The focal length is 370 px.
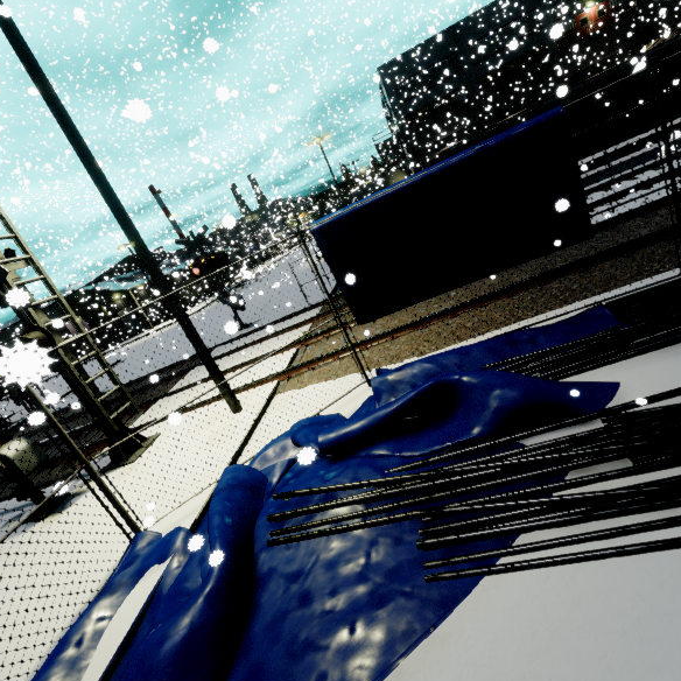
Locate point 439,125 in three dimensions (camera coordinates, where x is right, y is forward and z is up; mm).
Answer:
(10974, 41317, 24028)

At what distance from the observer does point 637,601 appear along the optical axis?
260cm

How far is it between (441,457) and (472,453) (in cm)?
36

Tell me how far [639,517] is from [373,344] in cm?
601

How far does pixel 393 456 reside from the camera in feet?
15.7

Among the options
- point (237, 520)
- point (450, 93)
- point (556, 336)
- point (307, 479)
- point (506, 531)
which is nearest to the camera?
point (506, 531)

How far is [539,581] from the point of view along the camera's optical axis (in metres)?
2.97

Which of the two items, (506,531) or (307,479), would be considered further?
(307,479)

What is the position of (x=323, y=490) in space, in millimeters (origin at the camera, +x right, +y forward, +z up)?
(-209, 4585, -1826)

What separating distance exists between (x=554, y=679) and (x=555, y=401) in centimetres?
252

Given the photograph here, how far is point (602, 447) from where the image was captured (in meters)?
3.55

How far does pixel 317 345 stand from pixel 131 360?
23.3 meters

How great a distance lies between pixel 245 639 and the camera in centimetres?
355

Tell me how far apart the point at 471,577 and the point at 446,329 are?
17.3ft

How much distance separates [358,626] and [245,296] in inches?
1348

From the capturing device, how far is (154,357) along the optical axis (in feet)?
80.7

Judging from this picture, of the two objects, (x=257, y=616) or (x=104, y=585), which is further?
(x=104, y=585)

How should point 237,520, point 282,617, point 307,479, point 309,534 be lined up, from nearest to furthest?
point 282,617 < point 309,534 < point 237,520 < point 307,479

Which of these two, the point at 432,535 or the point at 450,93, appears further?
the point at 450,93

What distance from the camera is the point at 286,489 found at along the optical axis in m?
5.26

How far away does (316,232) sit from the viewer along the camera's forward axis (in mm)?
6131

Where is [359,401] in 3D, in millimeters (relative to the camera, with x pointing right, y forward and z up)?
(347, 6839, -1115)

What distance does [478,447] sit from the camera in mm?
4341
